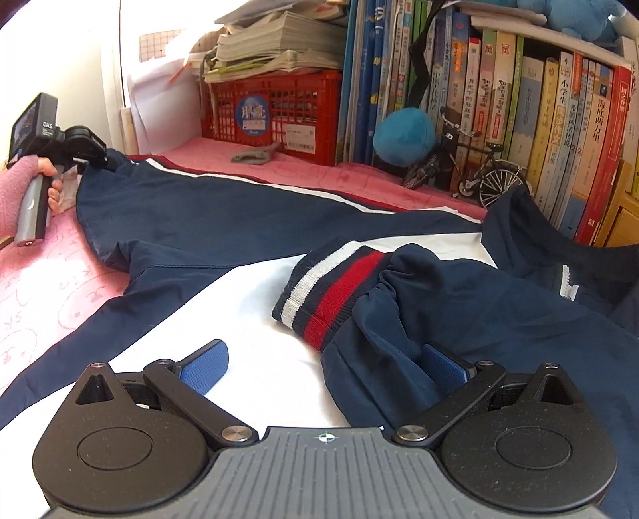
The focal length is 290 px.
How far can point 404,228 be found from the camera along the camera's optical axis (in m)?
0.231

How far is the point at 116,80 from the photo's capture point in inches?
14.94

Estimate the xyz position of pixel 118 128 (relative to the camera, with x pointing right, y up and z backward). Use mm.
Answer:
(-417, 293, -439)

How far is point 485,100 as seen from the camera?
0.900ft

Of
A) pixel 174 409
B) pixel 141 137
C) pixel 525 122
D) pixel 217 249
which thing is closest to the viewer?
pixel 174 409

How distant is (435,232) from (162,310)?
0.664 ft

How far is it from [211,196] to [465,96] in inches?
12.39

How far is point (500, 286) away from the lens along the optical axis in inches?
6.03

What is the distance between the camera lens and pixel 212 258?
19.0 cm

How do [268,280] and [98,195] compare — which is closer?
[268,280]

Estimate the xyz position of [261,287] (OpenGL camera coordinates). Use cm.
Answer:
(-3.9, -0.7, -17.5)

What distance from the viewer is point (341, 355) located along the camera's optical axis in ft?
0.423

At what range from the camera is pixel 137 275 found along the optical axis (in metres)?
0.163

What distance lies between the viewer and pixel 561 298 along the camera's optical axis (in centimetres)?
14.4

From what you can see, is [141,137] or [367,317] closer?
[367,317]

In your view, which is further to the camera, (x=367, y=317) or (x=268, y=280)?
(x=268, y=280)

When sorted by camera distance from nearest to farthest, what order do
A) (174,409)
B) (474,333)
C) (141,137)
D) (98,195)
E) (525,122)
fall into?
(174,409) < (474,333) < (525,122) < (98,195) < (141,137)

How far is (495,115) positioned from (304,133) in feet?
0.880

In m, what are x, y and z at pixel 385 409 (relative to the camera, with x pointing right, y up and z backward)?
(0.023, -0.054, -0.110)

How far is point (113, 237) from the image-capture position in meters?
0.225

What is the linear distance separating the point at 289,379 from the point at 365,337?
3.8 cm

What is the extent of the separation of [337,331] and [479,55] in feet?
1.143

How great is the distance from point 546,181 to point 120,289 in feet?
1.466
